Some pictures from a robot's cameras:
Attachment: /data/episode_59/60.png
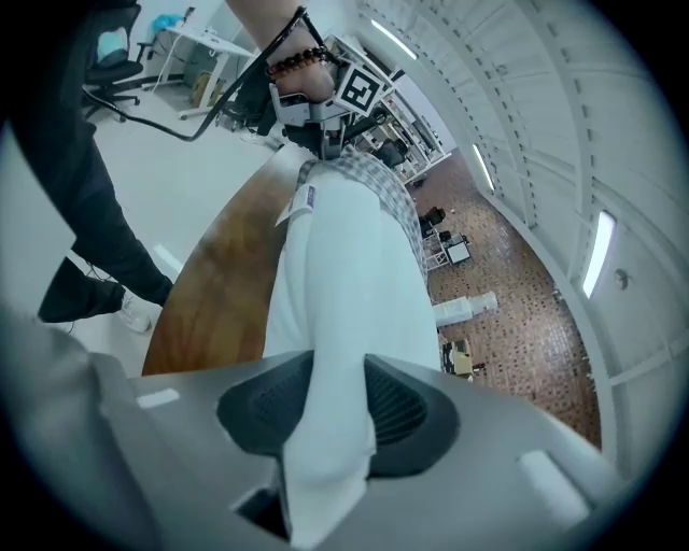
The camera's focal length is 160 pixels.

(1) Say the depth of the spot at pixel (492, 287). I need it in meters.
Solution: 2.49
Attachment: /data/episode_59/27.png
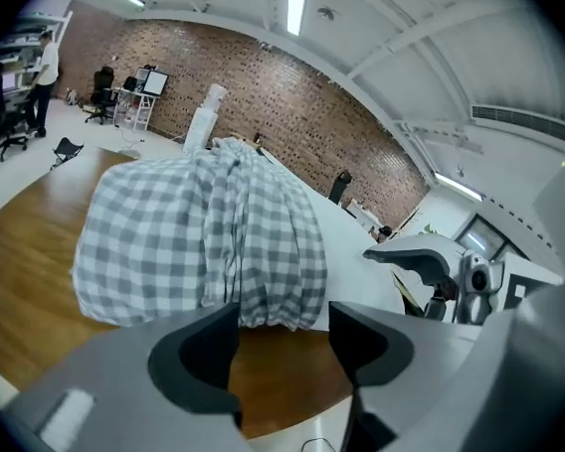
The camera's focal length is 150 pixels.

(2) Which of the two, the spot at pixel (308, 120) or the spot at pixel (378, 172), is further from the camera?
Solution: spot at pixel (378, 172)
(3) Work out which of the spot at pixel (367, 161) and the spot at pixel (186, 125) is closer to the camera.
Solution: spot at pixel (186, 125)
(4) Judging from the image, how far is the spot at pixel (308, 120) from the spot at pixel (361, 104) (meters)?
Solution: 1.23
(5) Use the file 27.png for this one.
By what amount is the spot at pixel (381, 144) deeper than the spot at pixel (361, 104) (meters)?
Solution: 0.44
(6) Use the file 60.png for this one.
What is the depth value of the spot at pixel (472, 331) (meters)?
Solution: 2.35
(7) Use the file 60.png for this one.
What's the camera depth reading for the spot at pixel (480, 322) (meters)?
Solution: 2.34
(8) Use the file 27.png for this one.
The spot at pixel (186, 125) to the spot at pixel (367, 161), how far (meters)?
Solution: 3.97
